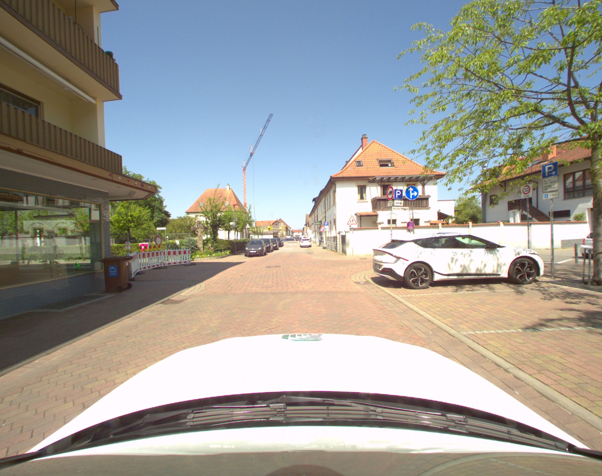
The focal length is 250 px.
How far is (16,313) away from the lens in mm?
5352

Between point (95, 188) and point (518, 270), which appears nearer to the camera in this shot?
point (518, 270)

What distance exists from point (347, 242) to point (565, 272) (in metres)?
11.6

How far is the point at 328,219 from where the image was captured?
3007cm

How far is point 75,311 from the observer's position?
5462 mm

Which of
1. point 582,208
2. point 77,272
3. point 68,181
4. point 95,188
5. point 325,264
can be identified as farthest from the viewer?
point 582,208

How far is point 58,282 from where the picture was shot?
6.33 metres

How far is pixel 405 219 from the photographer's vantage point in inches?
841

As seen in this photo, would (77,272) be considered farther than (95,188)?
Yes

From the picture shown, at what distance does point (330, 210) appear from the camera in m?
27.7

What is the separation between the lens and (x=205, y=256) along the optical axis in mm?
19033

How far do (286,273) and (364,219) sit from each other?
14.1 meters

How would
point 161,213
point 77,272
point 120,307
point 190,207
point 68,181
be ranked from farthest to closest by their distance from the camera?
point 161,213
point 190,207
point 77,272
point 68,181
point 120,307

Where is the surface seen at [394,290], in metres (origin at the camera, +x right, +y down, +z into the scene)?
(2.61, 1.43, 6.98)

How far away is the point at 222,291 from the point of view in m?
7.46

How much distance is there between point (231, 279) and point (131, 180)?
181 inches

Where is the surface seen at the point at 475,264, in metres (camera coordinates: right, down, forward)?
(4.91, 0.74, 7.07)

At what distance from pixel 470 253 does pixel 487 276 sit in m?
0.79

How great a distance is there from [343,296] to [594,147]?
708 cm

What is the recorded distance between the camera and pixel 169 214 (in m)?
76.5

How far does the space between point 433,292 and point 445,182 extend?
3.53 metres

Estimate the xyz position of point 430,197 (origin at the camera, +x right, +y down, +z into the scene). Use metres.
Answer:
(10.94, -3.39, 21.23)

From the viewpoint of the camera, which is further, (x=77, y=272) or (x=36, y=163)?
(x=77, y=272)
